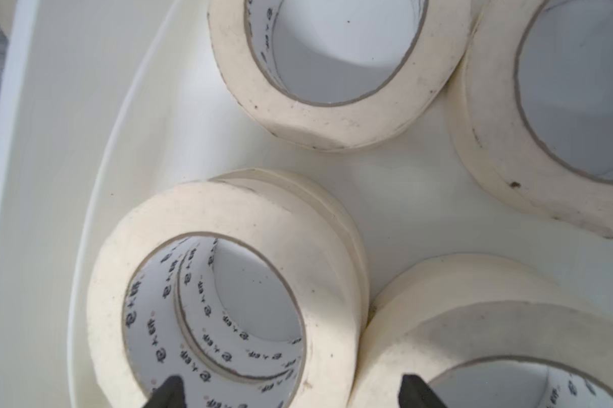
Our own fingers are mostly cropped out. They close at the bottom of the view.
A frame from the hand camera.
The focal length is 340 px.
- What is the remaining forward travel for the fingers to reach the roll beneath at <268, 385>?
- 1.9 inches.
- How far should you strafe to line up with the roll beneath at <268, 385>?
- Left: 0.5 inches.
